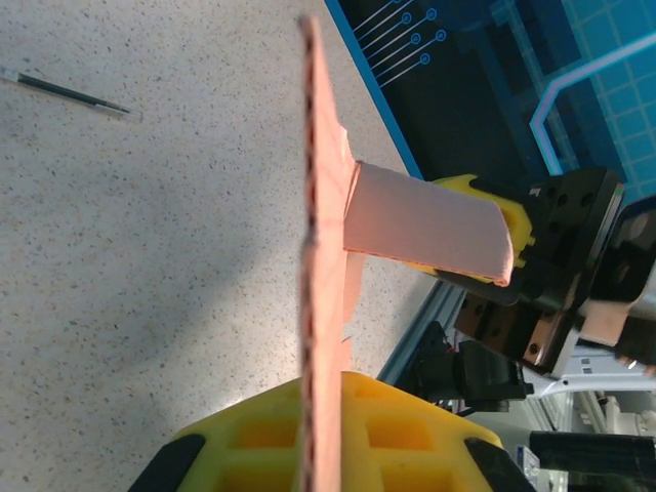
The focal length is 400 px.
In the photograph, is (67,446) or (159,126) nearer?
(67,446)

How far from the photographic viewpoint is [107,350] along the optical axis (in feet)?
0.970

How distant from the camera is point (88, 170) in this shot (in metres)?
0.320

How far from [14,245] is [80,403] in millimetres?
118

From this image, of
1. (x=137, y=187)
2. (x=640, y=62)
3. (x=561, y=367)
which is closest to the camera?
(x=561, y=367)

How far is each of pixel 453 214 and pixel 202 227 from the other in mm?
319

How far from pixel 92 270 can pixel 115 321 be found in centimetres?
4.3

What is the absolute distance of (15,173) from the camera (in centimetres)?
28.3

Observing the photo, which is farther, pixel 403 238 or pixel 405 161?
pixel 405 161

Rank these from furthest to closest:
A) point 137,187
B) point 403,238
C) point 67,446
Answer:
1. point 137,187
2. point 67,446
3. point 403,238

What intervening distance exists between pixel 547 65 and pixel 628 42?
9.7 centimetres

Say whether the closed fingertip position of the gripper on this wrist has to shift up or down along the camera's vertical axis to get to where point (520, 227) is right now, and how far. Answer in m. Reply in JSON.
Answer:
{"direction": "up", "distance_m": 0.043}

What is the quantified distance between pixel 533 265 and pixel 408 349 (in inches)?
16.24

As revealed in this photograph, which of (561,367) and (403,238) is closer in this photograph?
(403,238)

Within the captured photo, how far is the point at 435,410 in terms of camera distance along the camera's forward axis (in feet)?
0.230

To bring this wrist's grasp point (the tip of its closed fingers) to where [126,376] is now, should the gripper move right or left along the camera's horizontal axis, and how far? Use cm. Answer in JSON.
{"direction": "left", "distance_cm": 15.4}

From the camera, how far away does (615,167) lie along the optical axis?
23.96 inches

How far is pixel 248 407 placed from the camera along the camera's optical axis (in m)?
0.072

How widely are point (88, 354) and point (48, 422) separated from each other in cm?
4.8

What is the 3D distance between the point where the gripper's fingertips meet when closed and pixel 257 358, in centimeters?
31.4

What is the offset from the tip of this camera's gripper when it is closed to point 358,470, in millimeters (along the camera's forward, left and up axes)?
(-39, -3, 3)

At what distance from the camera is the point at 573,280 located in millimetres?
182

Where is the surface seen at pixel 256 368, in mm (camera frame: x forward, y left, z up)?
(385, 69, -119)

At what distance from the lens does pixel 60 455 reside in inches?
10.23

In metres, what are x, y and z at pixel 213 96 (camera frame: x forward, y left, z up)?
(0.437, 0.126, 0.163)

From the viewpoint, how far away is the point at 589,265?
18.2cm

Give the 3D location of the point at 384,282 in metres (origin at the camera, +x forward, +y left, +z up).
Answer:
(0.581, -0.083, -0.054)
